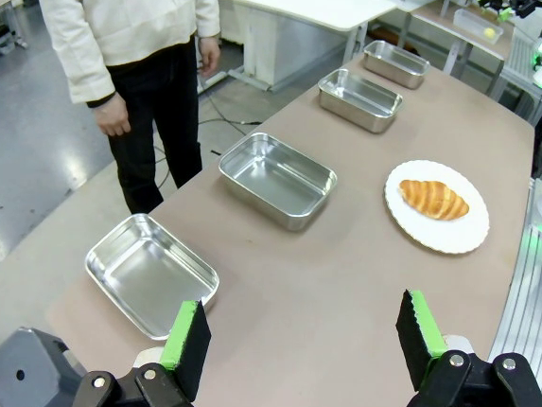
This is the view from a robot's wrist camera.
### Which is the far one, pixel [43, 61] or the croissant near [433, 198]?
pixel [43, 61]

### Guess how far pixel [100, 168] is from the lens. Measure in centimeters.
about 183.5 cm

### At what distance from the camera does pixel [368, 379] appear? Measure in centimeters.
about 41.8 cm

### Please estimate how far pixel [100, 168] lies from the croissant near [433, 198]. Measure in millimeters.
about 1813 mm

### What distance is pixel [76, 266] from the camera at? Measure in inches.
about 57.3 in

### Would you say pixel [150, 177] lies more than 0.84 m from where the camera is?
yes

